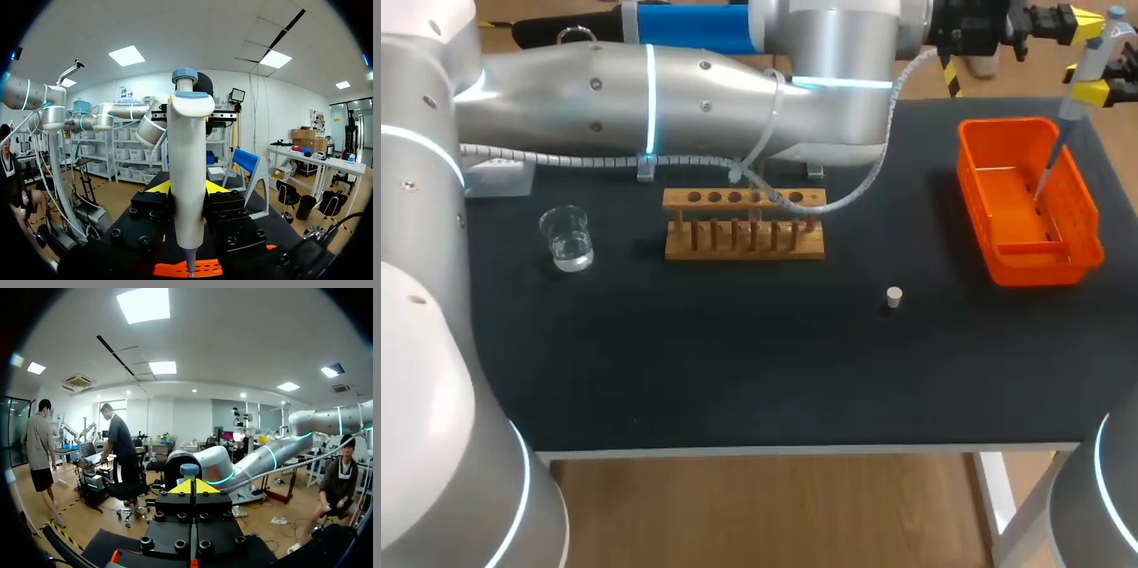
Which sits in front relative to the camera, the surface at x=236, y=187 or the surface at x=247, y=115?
The nearer one is the surface at x=236, y=187.

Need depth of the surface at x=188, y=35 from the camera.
Roughly 4.8 feet from the viewpoint.

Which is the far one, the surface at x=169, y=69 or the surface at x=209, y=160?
I think the surface at x=169, y=69.

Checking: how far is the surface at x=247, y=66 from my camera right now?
Approximately 7.5 feet.

